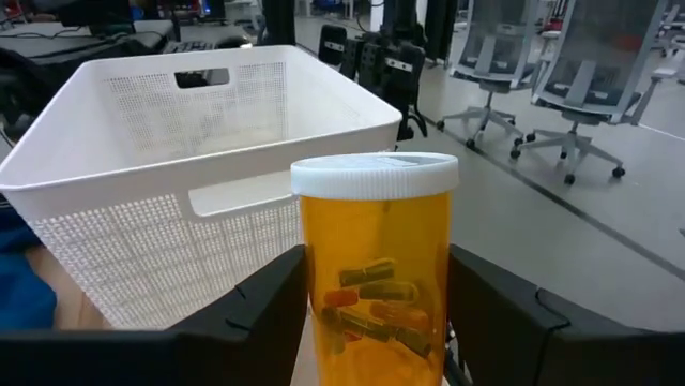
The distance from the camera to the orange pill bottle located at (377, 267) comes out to 8.7cm.
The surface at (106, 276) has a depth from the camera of 26.3cm.
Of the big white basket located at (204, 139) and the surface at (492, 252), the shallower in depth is the big white basket located at (204, 139).
